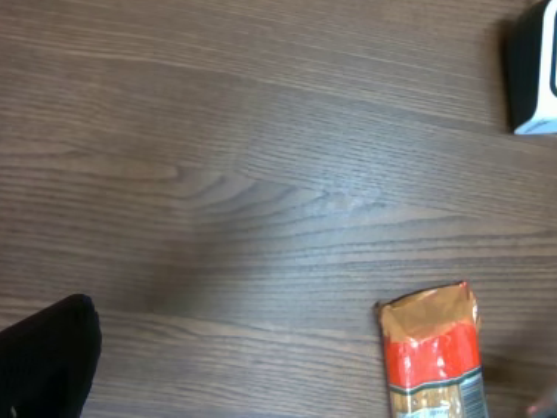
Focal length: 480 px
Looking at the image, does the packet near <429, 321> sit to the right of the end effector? yes
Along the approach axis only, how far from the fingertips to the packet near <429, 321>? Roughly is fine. approx. 24 cm
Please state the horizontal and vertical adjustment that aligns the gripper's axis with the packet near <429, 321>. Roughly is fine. 7 cm to the right / 24 cm down
